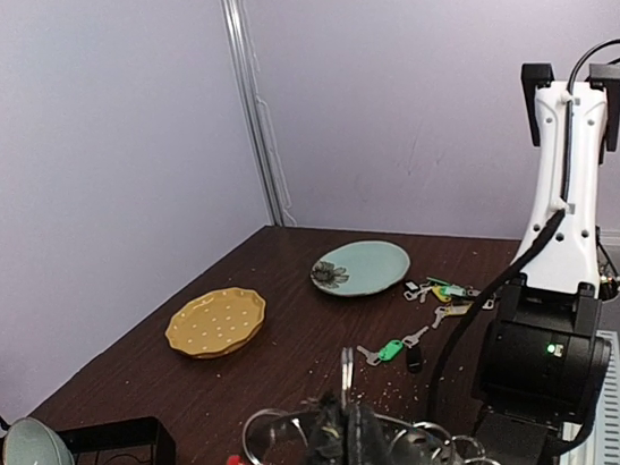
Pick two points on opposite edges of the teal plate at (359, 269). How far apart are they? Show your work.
Actual span ≈ 19.7 cm
Edge pixels: (310, 274), (409, 263)
Span in the image = √((409 - 310)² + (274 - 263)²) = 100 px
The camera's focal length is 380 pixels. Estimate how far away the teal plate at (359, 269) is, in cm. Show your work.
Distance = focal length × actual span / span in the image = 380 × 19.7 / 100 = 74.9 cm
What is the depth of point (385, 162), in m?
0.901
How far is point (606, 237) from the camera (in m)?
0.692
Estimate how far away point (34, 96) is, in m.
0.492
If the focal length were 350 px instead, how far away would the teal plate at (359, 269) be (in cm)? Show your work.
Distance = focal length × actual span / span in the image = 350 × 19.7 / 100 = 69.0 cm
